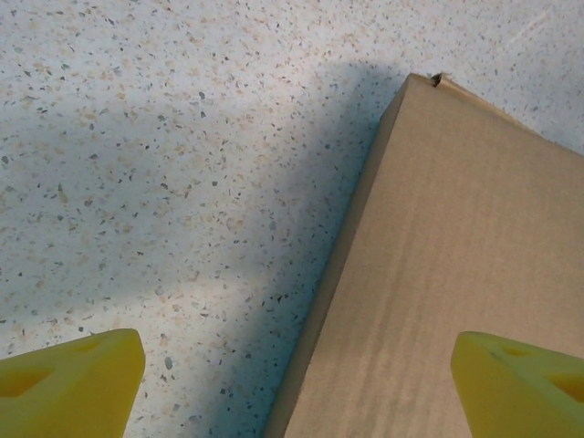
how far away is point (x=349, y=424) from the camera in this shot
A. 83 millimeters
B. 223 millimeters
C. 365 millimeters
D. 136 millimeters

D

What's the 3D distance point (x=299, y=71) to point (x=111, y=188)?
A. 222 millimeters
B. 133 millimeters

B

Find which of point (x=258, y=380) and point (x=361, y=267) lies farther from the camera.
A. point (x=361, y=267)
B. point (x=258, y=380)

B

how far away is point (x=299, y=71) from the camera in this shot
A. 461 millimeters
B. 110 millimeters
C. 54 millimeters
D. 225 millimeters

D

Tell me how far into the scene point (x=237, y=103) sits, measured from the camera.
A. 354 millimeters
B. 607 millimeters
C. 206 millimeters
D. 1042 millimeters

C

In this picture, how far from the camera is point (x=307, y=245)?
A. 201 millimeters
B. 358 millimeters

A

